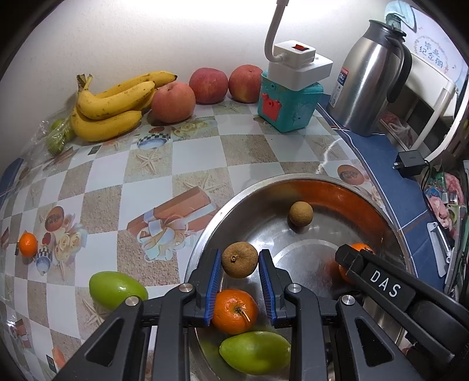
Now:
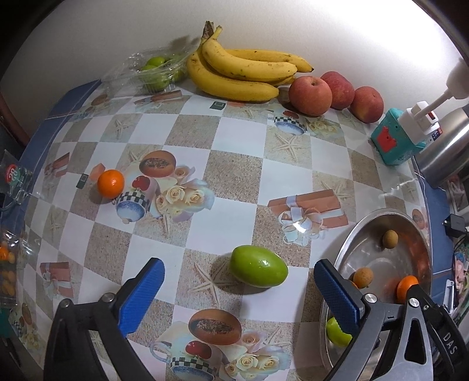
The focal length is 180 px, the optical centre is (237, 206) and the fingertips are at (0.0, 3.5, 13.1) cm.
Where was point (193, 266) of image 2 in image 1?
[82, 302]
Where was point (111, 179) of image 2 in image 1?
[26, 241]
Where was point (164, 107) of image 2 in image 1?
[59, 166]
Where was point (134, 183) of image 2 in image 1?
[43, 240]
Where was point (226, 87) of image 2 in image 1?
[97, 130]
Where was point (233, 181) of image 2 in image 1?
[100, 215]
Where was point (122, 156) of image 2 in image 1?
[36, 219]
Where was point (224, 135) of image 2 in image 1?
[94, 176]
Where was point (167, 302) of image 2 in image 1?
[76, 338]
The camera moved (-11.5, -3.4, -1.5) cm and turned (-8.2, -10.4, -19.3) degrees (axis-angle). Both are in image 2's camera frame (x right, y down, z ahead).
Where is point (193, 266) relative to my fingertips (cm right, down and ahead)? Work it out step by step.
Match in image 1: (82, 302)
Lens distortion: too large to triangulate
Estimated depth ≈ 16.9 cm
Right of the camera ≈ -4.4 cm
Down from the camera ≈ 6.0 cm
Offset = (right, down, depth) − fingertips = (-4.4, 6.0, 16.9) − (0.0, 3.5, 13.1) = (-4.4, 2.5, 3.8) cm
Would the fingertips close on that exact spot? no
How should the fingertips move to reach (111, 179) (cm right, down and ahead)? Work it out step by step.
Match in image 1: (26, 241)
Lens distortion: too large to triangulate
Estimated depth ≈ 16.7 cm
Right of the camera ≈ -14.3 cm
Down from the camera ≈ -3.1 cm
Offset = (right, down, depth) − fingertips = (-14.3, -3.1, 16.7) − (0.0, 3.5, 13.1) = (-14.3, -6.6, 3.6) cm
Would the fingertips close on that exact spot? no
